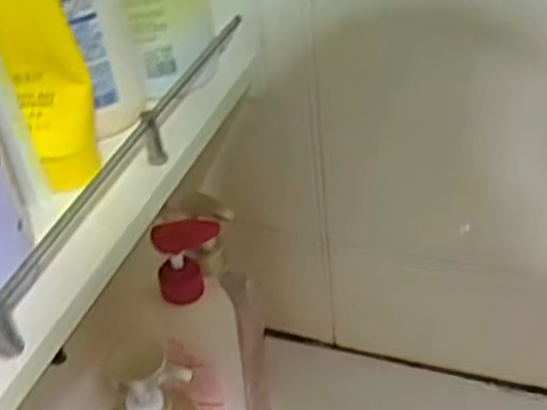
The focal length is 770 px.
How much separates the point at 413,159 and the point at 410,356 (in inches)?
7.36

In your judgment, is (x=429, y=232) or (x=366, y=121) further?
(x=429, y=232)

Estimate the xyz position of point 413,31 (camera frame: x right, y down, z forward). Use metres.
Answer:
(0.099, -0.122, 0.543)

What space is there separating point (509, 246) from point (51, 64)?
0.534 m

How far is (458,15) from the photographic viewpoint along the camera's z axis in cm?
50.0

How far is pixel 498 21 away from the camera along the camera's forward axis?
1.599 ft

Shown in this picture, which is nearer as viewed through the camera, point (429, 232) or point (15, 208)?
point (15, 208)

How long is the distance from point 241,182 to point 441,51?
0.648 feet

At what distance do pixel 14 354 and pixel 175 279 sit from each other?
0.664 feet

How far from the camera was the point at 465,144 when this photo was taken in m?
0.680

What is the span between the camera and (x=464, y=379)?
69.6 cm

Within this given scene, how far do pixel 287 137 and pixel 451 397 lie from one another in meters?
0.284

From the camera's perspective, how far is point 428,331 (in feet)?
2.268

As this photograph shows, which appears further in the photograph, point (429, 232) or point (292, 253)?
point (429, 232)

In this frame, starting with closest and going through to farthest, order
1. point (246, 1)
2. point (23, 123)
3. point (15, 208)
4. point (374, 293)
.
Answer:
1. point (15, 208)
2. point (23, 123)
3. point (246, 1)
4. point (374, 293)

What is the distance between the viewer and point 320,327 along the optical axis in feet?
2.455

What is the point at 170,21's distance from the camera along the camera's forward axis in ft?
1.612

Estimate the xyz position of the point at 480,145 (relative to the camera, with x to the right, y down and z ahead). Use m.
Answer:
(0.183, -0.053, 0.677)

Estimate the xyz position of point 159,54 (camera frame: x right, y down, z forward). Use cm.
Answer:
(-7.2, -9.5, 50.0)

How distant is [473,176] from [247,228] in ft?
0.732

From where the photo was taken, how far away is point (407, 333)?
70.5cm

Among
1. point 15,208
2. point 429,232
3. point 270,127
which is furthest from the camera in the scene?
point 429,232

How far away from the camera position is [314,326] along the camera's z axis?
0.749m
